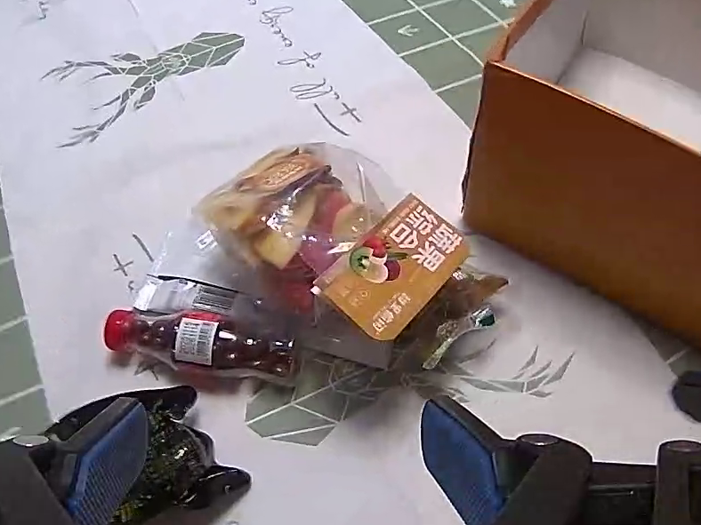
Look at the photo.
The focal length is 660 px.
The side of the image the orange box at (657, 54) must move toward to reach the orange label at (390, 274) is the left.
In this photo, the way the orange box at (657, 54) must go, left or right, to reach the small red-capped bottle is left.
Vertical direction in the photo, the small red-capped bottle to the orange box at (657, 54): up.
Considering only the image's vertical axis, the way the orange label lies from the orange box at (657, 54) is down.
Pushing the orange box at (657, 54) to the orange label moves it, in depth from the camera, closer
